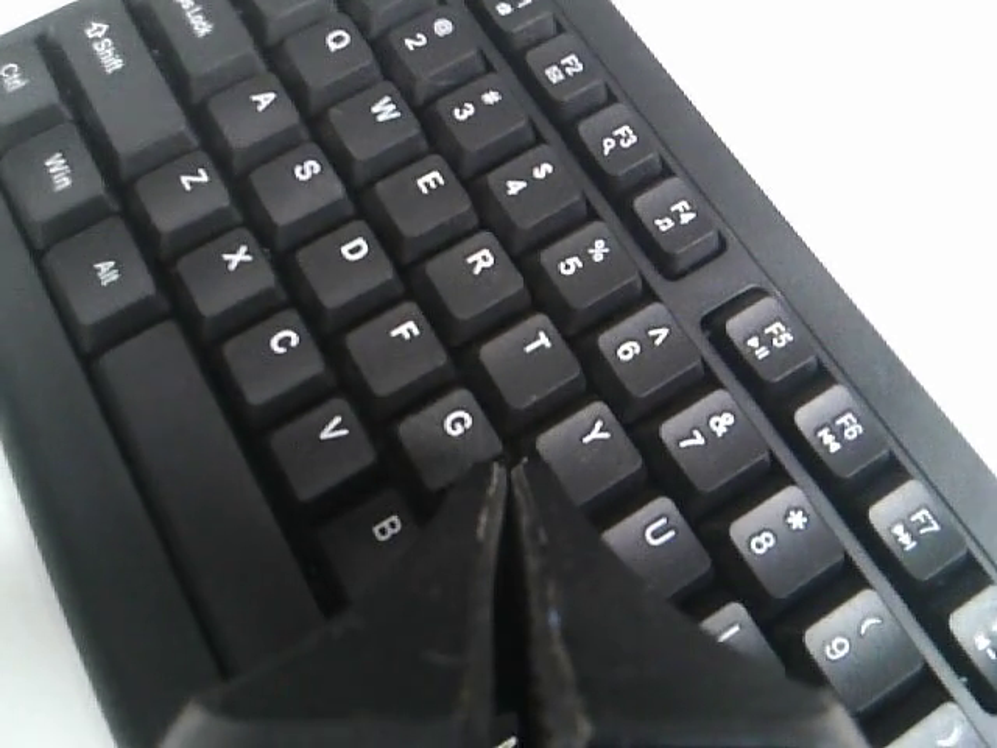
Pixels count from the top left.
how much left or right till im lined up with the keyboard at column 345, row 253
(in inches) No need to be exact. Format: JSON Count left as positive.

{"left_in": 1}

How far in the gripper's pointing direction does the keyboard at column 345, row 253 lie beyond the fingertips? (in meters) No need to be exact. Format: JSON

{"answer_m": 0.04}

